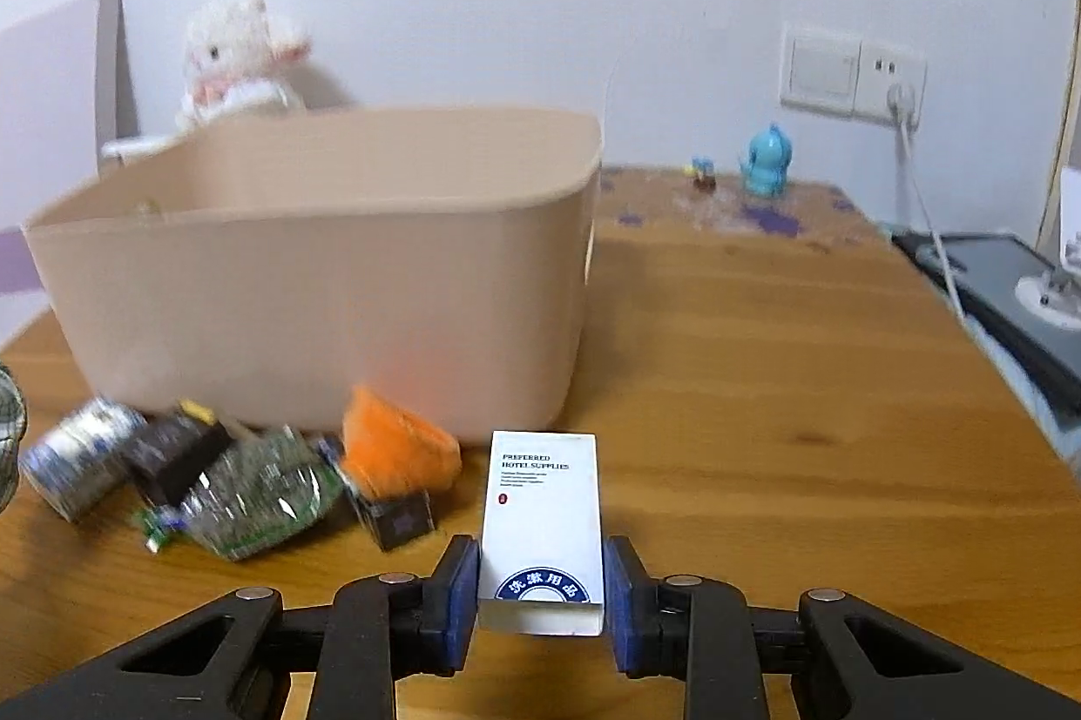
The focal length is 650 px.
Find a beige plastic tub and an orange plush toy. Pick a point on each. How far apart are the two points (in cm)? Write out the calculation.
Beige plastic tub: pixel (258, 269), depth ≈ 23.4 cm
Orange plush toy: pixel (394, 450), depth ≈ 22.8 cm
Difference in the image plane ≈ 9.0 cm
Depth difference = 23.4 - 22.8 = 0.6 cm
Total distance = √(difference in the image plane² + depth difference²) = √(9.0² + 0.6²) = 9.0 cm
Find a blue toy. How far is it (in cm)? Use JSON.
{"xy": [771, 151], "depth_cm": 59.2}
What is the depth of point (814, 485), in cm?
27.5
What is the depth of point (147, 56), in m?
0.63
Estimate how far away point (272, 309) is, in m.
0.25
